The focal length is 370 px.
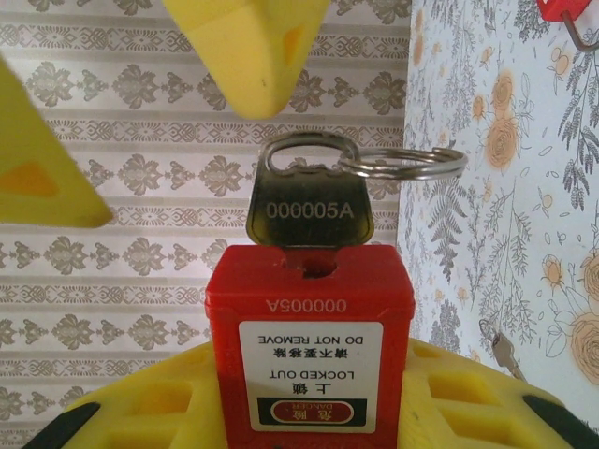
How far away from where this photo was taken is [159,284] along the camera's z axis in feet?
2.111

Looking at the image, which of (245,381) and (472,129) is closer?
(245,381)

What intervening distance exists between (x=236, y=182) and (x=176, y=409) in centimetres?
56.1

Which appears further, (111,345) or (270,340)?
(111,345)

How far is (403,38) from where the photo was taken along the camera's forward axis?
58.5 cm

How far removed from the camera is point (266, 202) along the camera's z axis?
7.7 cm

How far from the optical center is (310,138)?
75 millimetres

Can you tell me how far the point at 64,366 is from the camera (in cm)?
66.4

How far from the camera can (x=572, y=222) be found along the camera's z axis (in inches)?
8.94

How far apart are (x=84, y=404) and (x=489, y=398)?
73 millimetres

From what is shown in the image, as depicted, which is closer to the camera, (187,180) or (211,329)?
(211,329)

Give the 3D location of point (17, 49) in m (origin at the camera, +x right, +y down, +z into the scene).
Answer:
(-0.451, -0.278, 0.571)

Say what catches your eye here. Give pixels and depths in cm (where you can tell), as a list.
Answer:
- key [310,210]: 7.6 cm
- ring [402,163]
- red lock [310,318]: 6.7 cm

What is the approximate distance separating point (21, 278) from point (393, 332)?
0.768 m

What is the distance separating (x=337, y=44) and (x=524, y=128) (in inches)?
15.57

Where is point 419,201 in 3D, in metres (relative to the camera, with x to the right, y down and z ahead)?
(0.159, -0.032, 0.494)

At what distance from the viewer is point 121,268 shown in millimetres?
636

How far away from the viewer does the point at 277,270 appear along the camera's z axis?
7.3cm
